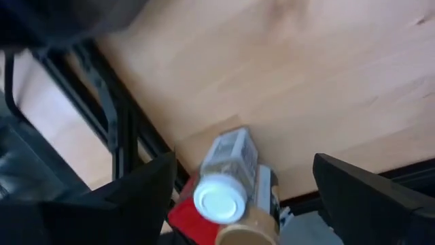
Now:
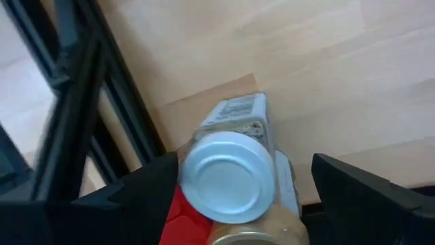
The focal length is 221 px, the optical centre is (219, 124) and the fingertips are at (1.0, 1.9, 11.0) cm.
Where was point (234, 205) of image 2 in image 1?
[226, 214]
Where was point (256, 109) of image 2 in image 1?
[235, 149]
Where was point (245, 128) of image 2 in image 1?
[227, 167]
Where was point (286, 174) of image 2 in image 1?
[265, 184]
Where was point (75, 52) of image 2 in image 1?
[117, 125]
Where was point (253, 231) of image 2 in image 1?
[240, 225]
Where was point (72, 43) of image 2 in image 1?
[114, 118]
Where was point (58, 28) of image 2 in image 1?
[102, 104]
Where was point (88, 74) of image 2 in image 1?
[127, 137]
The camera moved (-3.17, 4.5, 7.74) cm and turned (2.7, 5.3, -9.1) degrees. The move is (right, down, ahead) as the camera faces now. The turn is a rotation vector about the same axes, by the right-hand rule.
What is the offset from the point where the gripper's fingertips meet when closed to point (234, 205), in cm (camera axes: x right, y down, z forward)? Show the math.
Match in image 1: (226, 214)
Lens distortion: small
With the camera's turn undone = (226, 214) rotated by (-2.7, -5.3, 9.1) degrees = (190, 225)
Parallax in x = 190 - 234 = -44 px
Pixels from centre = 190 - 219 = -29 px
Depth = (focal length * move right - pixels from centre * move ahead) / parallax = (221 * (-3.17) - (-29) * 7.74) / (-44) = (-700.57 - (-224.46)) / (-44) = -476.11 / (-44) = 10.8 cm
Right of the camera = (x - centre x) * depth / focal length = (234 - 219) * 10.8 / 221 = 0.7 cm
Down from the camera = (y - centre y) * depth / focal length = (205 - 124) * 10.8 / 221 = 4.0 cm
From the fingertips = (right, down, depth) - fingertips = (0.7, 4.0, 10.8) - (1.0, 1.9, 11.0) = (-0.3, 2.1, -0.2) cm
Would the fingertips close on that exact spot? no
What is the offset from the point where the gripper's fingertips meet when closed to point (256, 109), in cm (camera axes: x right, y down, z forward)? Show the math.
Match in image 1: (235, 149)
Lens distortion: small
With the camera's turn undone = (235, 149) rotated by (-2.7, -5.3, 9.1) degrees = (210, 160)
Parallax in y = 160 - 109 = 51 px
Pixels from centre = 160 - 124 = 36 px
Depth = (focal length * move down - pixels from centre * move ahead) / parallax = (221 * 4.5 - 36 * 7.74) / 51 = (994.5 - 278.64) / 51 = 715.86 / 51 = 14.0 cm
Right of the camera = (x - centre x) * depth / focal length = (256 - 219) * 14.0 / 221 = 2.3 cm
Down from the camera = (y - centre y) * depth / focal length = (109 - 124) * 14.0 / 221 = -1.0 cm
From the fingertips = (right, down, depth) - fingertips = (2.3, -1.0, 14.0) - (1.0, 1.9, 11.0) = (1.3, -2.9, 3.0) cm
Would the fingertips close on that exact spot? no
